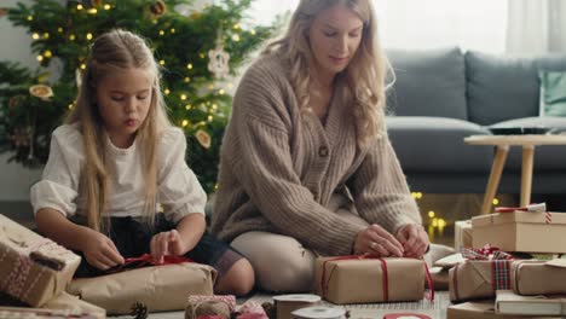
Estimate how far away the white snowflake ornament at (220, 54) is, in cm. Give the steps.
Edge pixels: (219, 29), (218, 79)
Physical size ~ 19.3 cm
Apparent size = sqrt((219 - 218)**2 + (79 - 29)**2) = 50 px
Focal length ~ 960 px
Distance from the camera = focal length * physical size / apparent size = 960 * 19.3 / 50 = 370.6 cm
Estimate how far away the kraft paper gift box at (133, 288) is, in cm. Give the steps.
Edge pixels: (68, 292), (215, 279)
Physical size ~ 29.6 cm
Apparent size = sqrt((215 - 68)**2 + (292 - 279)**2) = 148 px
Distance from the camera = focal length * physical size / apparent size = 960 * 29.6 / 148 = 192.0 cm
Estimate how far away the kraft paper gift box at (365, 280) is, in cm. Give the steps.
Edge pixels: (314, 278), (430, 278)
Physical size ~ 24.4 cm
Apparent size = 430 - 314 = 116 px
Distance from the camera = focal length * physical size / apparent size = 960 * 24.4 / 116 = 201.9 cm
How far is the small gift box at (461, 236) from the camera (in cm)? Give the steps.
Edge pixels: (459, 220), (458, 251)
Physical size ~ 8.0 cm
Apparent size = sqrt((459 - 458)**2 + (251 - 220)**2) = 31 px
Distance from the camera = focal length * physical size / apparent size = 960 * 8.0 / 31 = 247.7 cm
